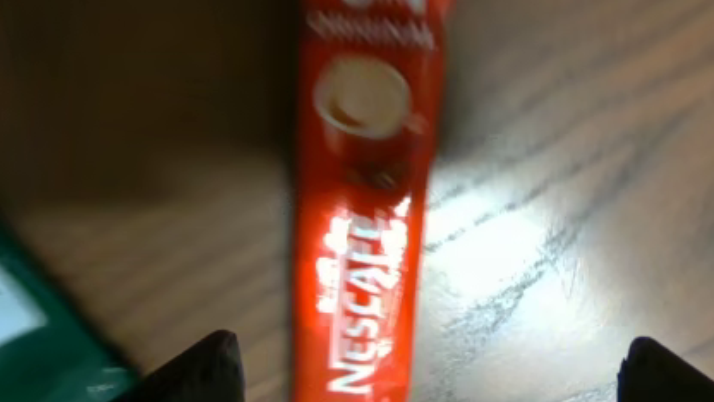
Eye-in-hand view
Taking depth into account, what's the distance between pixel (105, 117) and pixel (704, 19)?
It comes to 5in.
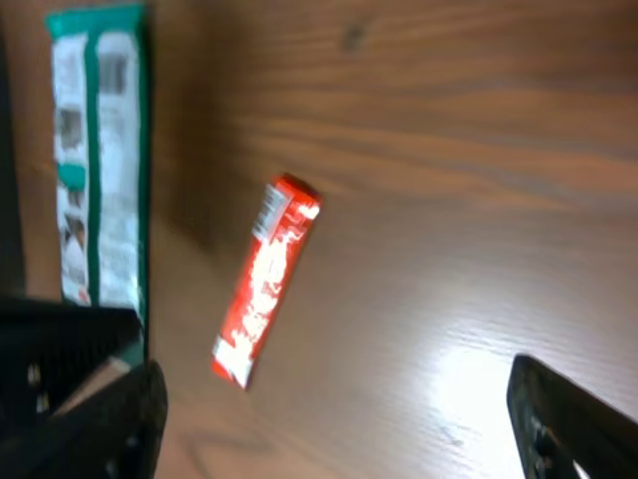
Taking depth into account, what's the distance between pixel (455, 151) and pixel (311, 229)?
It comes to 4in.
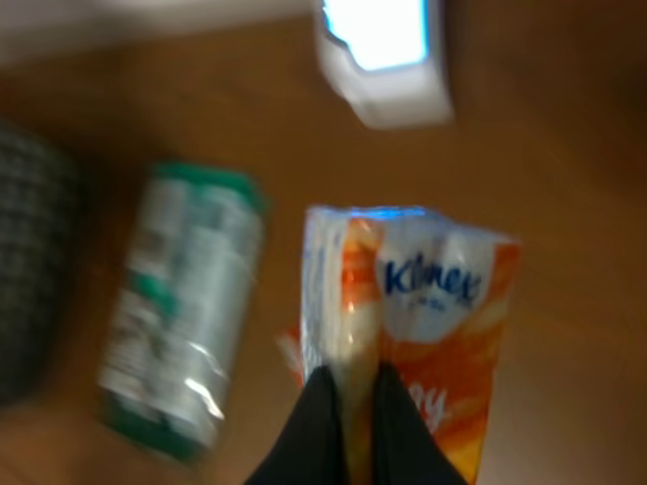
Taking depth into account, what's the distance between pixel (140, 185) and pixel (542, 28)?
It comes to 19in.
